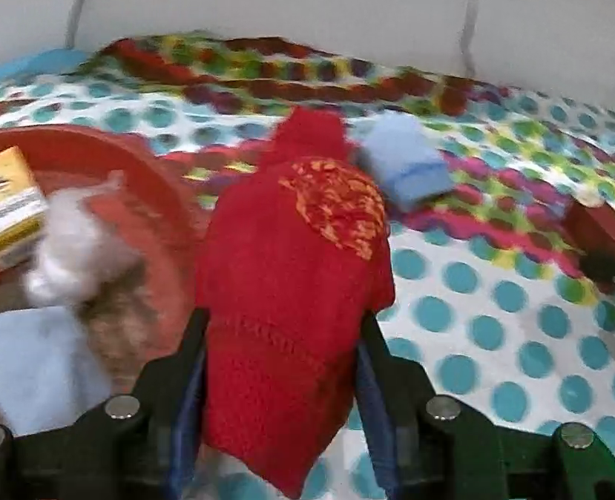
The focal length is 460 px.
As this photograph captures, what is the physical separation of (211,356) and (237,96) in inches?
12.85

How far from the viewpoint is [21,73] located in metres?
0.35

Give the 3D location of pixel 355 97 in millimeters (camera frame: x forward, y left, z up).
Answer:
(399, -45, 139)

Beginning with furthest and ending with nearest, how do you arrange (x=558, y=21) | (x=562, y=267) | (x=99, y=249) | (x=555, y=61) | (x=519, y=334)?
(x=555, y=61), (x=558, y=21), (x=562, y=267), (x=519, y=334), (x=99, y=249)

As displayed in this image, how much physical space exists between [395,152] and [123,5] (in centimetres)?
29.3

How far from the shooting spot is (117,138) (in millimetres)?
275

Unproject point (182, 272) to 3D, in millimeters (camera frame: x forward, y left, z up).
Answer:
(257, 72, -14)

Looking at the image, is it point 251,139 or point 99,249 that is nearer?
point 99,249

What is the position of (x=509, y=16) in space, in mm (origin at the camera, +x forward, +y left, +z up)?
(370, -201, 220)

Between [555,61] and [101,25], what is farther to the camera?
[555,61]

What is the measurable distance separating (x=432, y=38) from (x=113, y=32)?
313mm

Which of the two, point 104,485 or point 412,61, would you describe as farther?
point 412,61

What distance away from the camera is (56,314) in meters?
0.20

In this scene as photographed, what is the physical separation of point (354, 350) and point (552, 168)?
332mm

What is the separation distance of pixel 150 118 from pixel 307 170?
10.62 inches

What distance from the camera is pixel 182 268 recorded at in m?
0.26

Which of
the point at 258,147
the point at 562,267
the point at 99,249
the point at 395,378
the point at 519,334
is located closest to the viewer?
the point at 395,378

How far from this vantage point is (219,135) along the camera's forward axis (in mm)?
348

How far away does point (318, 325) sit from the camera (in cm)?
10.6

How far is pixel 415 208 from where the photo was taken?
0.31m

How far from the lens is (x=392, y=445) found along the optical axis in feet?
0.24

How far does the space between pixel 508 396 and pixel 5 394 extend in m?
0.24

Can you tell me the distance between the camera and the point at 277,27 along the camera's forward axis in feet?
1.27
